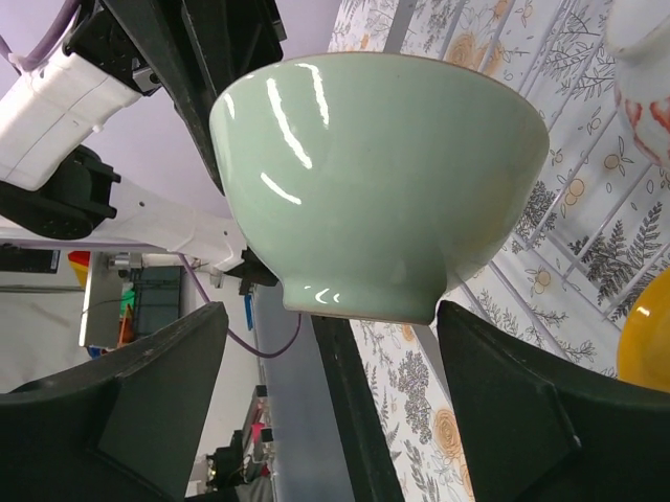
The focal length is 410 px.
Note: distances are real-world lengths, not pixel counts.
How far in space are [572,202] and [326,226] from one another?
0.20m

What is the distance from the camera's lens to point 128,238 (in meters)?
0.49

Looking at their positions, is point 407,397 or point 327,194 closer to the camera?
point 327,194

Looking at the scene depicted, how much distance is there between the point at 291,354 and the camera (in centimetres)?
80.8

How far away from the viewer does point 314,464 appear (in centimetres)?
65.4

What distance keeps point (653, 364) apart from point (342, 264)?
106 mm

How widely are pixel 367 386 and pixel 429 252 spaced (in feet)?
1.35

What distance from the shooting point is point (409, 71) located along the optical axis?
9.7 cm

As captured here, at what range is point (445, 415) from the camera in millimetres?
353

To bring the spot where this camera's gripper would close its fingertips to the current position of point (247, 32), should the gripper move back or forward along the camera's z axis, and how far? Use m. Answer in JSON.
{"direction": "forward", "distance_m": 0.031}

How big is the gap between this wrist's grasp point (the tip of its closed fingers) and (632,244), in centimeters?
17.4

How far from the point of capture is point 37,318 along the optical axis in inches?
114.10

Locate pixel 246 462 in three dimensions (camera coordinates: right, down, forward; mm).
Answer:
(-233, 543, 1069)

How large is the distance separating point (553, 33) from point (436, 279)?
24.2cm

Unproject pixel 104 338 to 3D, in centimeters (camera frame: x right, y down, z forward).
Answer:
(-58.0, 20.8, 102.2)

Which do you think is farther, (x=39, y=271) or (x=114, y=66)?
(x=39, y=271)

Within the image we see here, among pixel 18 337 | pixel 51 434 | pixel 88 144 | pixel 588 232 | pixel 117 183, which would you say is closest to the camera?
pixel 51 434

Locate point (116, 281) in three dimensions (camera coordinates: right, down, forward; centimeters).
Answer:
(-58.7, 7.1, 109.6)

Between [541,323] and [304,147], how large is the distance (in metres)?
0.22

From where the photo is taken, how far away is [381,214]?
10.7 centimetres

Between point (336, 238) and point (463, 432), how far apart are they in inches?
2.64

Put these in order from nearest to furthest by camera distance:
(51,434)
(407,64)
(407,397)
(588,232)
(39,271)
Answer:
(51,434) → (407,64) → (588,232) → (407,397) → (39,271)

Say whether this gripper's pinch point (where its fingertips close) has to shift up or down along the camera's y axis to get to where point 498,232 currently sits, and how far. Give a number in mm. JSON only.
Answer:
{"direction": "up", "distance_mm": 26}

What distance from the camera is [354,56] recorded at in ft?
0.32

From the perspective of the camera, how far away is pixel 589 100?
242 millimetres

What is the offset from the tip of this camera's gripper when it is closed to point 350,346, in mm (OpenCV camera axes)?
(21, 102, 396)

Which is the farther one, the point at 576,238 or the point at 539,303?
the point at 539,303
